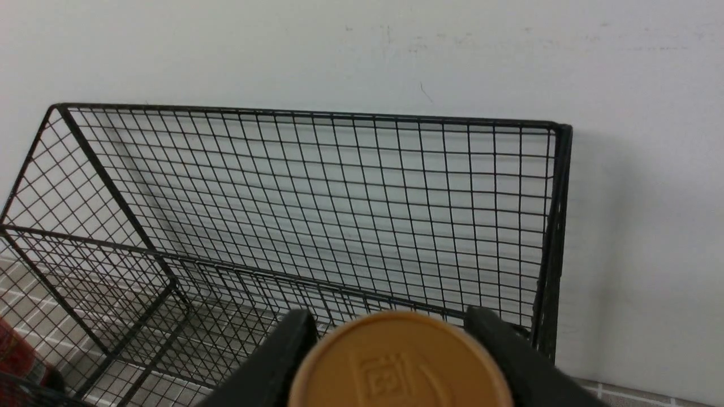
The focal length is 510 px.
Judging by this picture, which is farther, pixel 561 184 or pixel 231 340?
pixel 231 340

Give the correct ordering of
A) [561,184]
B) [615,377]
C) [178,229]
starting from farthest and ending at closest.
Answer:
1. [178,229]
2. [615,377]
3. [561,184]

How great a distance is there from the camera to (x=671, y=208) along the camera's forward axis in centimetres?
28.4

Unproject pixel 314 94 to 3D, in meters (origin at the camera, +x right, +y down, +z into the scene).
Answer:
(-0.036, -0.073, 0.315)

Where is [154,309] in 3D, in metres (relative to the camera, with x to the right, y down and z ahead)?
(-0.238, 0.105, 0.562)

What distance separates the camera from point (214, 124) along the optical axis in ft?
1.172

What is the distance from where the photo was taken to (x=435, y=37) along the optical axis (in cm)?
26.5

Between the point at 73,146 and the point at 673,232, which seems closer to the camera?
the point at 673,232

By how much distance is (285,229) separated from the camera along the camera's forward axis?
16.46 inches

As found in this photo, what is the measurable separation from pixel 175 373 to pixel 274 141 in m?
0.294

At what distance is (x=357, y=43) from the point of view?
0.926 ft

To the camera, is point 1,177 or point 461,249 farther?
point 1,177

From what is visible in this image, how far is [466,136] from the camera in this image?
0.298 metres

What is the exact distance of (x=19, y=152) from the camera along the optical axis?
0.460 meters

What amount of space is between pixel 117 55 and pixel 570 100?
28.9 cm

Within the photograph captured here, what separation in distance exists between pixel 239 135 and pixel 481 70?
175mm

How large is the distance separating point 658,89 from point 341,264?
0.862 feet

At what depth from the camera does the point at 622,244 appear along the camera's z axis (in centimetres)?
31.1

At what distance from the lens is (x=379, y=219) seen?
373mm

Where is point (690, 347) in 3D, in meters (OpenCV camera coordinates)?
(0.214, 0.091, 0.347)

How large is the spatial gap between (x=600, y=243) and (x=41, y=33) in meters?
0.400

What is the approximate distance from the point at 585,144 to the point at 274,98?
187 mm

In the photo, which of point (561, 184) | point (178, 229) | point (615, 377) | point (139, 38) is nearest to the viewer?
point (561, 184)
